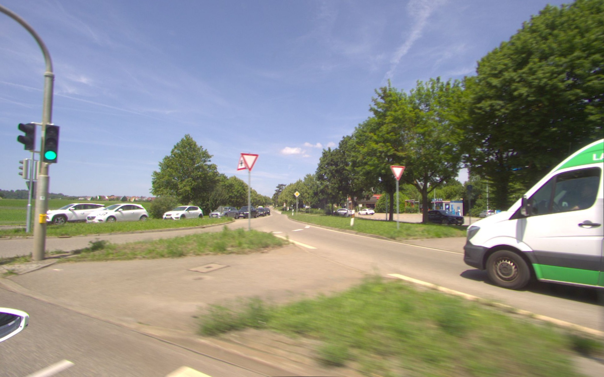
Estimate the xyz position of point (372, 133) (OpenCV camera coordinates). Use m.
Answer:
(5.60, -4.64, 24.66)

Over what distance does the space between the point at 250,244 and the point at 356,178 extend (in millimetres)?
33830

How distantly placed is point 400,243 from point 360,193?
29471 mm

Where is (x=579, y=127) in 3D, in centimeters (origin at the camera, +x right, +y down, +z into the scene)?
(1244, -288, 1386)

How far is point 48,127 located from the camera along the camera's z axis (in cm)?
723

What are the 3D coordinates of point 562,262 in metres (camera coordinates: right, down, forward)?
(4.16, 1.05, 4.95)

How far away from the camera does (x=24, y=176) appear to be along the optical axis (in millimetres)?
14185

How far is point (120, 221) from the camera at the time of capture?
19.4 meters

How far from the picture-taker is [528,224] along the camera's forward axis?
5390 millimetres

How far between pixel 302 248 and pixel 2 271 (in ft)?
22.2

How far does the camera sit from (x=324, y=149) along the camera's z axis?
176 feet

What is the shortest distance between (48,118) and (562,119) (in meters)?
19.7

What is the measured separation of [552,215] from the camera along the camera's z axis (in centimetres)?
517

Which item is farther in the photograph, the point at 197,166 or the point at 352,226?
the point at 197,166

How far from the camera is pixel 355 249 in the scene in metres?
10.4

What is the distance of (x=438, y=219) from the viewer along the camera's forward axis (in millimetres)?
31746

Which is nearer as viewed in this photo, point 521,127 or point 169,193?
point 521,127

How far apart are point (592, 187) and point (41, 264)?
11557 mm

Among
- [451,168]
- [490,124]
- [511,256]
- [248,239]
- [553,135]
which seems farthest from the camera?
[451,168]

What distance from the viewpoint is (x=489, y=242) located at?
5.88 m

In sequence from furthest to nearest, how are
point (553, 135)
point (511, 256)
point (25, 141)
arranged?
1. point (553, 135)
2. point (25, 141)
3. point (511, 256)

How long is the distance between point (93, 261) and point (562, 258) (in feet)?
31.2

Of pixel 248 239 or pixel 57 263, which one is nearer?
pixel 57 263
